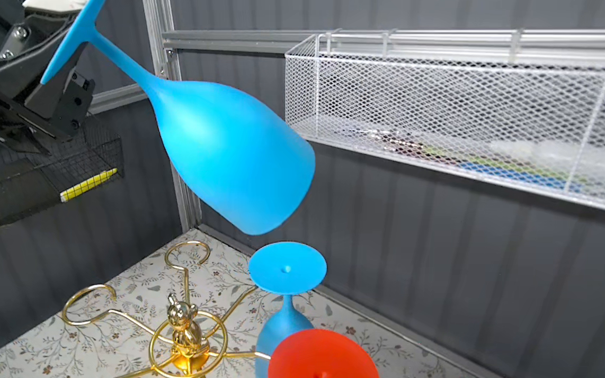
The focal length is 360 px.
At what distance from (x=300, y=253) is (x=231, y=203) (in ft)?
0.510

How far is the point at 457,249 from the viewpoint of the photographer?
0.608 metres

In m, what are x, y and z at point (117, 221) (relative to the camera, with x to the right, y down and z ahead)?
(-0.461, 0.076, 0.813)

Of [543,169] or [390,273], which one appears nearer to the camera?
[543,169]

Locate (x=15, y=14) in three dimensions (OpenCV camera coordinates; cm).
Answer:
(-21.2, -12.2, 22.9)

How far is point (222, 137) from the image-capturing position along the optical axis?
212 millimetres

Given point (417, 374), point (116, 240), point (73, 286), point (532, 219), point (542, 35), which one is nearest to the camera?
point (542, 35)

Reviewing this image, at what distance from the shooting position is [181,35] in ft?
2.448

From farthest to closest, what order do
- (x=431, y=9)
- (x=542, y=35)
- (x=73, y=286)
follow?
1. (x=73, y=286)
2. (x=431, y=9)
3. (x=542, y=35)

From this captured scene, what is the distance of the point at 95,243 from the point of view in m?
0.774

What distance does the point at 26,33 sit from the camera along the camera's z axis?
0.226m

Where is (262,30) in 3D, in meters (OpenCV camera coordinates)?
(-0.079, -0.269, 0.655)

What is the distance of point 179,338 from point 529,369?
572 millimetres

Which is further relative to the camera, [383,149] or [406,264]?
[406,264]

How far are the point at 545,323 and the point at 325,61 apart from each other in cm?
46.3

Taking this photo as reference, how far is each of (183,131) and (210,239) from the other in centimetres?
74.0

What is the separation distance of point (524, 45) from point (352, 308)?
482 mm

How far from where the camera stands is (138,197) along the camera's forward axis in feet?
2.788

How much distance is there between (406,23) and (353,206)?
295 millimetres

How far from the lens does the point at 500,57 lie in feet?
1.511

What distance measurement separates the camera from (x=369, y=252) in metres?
0.708

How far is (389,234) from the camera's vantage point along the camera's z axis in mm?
669

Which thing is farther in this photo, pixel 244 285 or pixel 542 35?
pixel 244 285
